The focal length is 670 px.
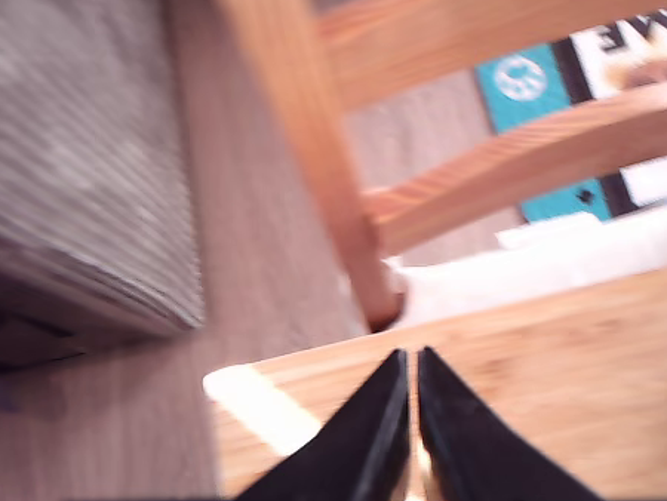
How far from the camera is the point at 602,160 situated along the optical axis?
425 millimetres

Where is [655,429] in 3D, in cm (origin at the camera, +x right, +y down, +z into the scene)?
(16.0, 8.9, 32.9)

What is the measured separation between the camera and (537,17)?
1.076 feet

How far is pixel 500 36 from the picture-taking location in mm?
331

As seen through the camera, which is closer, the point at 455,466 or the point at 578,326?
the point at 455,466

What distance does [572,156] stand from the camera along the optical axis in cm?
41.7

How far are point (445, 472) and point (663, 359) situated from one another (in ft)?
0.943

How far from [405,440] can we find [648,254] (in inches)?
17.75

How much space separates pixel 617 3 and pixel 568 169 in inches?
4.75

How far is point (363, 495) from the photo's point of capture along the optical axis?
0.276ft

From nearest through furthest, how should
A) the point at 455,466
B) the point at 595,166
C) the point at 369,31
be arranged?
the point at 455,466
the point at 369,31
the point at 595,166

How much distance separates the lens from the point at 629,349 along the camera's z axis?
343mm

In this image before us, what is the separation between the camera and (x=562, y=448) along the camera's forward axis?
336 mm

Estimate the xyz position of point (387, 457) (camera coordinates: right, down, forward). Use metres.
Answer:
(0.008, 0.030, 0.101)

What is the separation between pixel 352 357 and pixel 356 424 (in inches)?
11.06

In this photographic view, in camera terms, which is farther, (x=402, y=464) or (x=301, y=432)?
(x=301, y=432)

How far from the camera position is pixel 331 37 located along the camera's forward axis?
301 millimetres

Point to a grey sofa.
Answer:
(40, 111)
